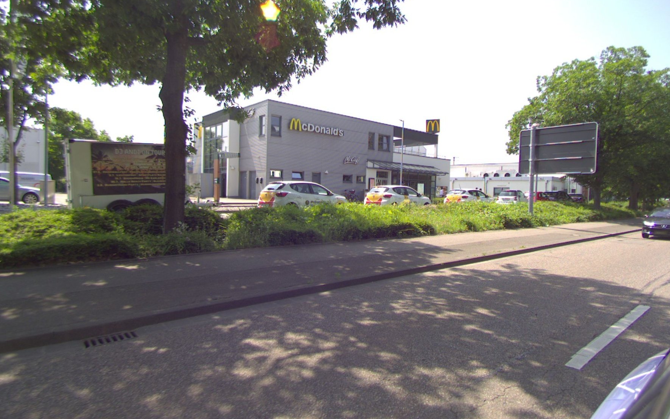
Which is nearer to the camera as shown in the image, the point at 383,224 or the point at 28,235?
the point at 28,235

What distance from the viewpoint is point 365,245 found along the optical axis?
10015mm

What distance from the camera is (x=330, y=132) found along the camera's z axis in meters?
33.2

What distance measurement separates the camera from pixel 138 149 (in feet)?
35.7

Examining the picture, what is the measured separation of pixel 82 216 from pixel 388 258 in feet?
23.0

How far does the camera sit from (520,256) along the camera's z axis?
10268 mm

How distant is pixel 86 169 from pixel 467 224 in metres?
13.1

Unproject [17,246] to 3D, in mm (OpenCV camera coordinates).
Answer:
(-5297, 591, 6175)

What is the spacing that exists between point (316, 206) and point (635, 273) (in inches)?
348

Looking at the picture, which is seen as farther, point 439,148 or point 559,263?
point 439,148

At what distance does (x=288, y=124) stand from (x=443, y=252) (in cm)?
2307

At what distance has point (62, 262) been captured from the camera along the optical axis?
6.45 m

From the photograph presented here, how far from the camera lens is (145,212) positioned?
9771 millimetres

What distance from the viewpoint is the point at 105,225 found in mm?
8683

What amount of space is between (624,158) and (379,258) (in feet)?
102

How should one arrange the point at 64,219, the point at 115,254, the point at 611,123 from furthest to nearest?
the point at 611,123, the point at 64,219, the point at 115,254

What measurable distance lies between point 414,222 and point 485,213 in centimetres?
605

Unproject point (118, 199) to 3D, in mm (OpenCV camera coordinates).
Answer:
(-6077, -257, 10392)

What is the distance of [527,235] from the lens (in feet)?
46.7

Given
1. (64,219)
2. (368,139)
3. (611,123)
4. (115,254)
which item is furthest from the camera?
(368,139)

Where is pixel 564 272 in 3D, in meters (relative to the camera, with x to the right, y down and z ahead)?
(4.87, 1.29, 8.09)

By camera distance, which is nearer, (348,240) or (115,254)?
(115,254)

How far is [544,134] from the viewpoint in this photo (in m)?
19.5
